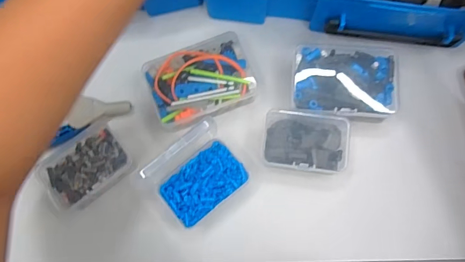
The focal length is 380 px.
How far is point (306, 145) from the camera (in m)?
0.34
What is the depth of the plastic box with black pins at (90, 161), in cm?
35.5
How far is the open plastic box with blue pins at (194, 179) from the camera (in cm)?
34.8
